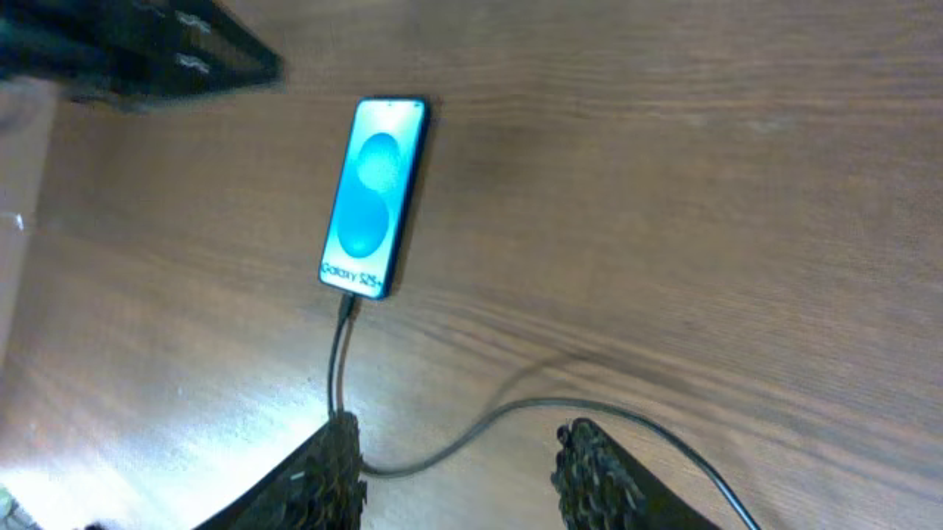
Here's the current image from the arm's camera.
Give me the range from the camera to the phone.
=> The estimated depth of the phone from the camera is 15.0 in.
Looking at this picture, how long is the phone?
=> The longest visible dimension of the phone is 6.2 in.
